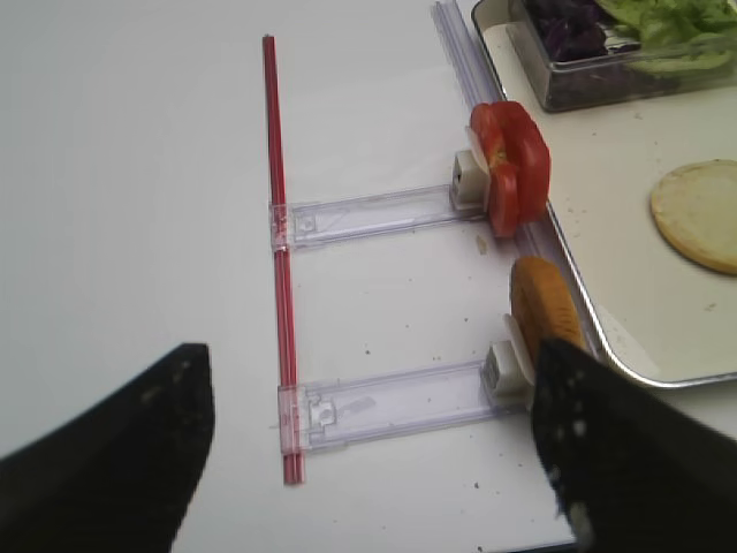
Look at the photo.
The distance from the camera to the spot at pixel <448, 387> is 33 centimetres.
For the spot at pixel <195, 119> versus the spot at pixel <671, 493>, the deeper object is the spot at pixel <195, 119>.
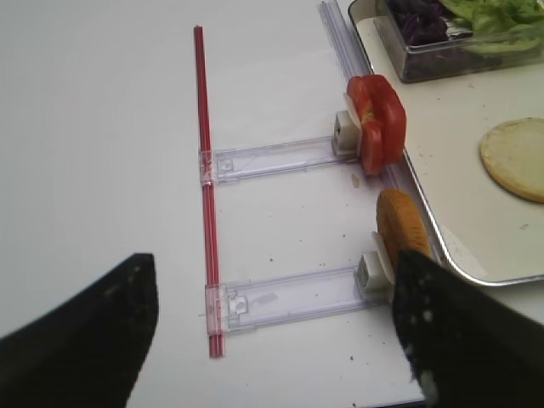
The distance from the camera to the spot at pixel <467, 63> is 44 centimetres.
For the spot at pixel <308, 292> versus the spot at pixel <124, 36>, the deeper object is the spot at pixel <124, 36>.
